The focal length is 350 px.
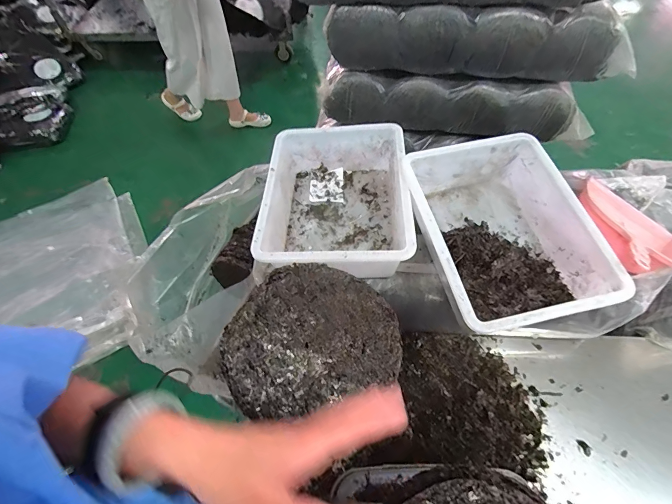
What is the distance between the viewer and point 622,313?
67.8 cm

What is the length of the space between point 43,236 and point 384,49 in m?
1.914

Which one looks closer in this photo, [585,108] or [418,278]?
[418,278]

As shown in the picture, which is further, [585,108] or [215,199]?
[585,108]

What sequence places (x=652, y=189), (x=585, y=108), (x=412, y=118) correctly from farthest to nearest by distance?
1. (x=585, y=108)
2. (x=412, y=118)
3. (x=652, y=189)

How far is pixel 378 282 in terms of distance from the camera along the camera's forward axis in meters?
0.696

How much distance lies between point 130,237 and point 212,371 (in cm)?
126.6

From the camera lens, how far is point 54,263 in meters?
1.721

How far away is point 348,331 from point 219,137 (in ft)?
7.065

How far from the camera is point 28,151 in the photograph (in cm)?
218.6

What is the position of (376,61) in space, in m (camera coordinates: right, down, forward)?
(0.126, -0.593, 1.100)

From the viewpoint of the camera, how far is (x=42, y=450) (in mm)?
222

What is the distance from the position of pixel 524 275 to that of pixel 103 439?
2.171 ft

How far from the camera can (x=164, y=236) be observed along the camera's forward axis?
1093mm

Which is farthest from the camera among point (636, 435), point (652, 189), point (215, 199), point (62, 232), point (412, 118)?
point (62, 232)

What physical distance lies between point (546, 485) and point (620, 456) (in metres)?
0.163

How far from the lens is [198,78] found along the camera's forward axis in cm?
204.8

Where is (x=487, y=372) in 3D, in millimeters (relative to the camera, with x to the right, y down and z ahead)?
(319, 256, 749)

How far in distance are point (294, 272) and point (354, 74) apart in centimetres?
91.4

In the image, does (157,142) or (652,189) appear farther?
(157,142)

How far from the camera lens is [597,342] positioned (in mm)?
803

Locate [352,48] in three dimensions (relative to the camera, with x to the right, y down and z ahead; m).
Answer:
(0.052, -0.626, 1.087)

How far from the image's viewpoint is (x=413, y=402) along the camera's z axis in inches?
27.98
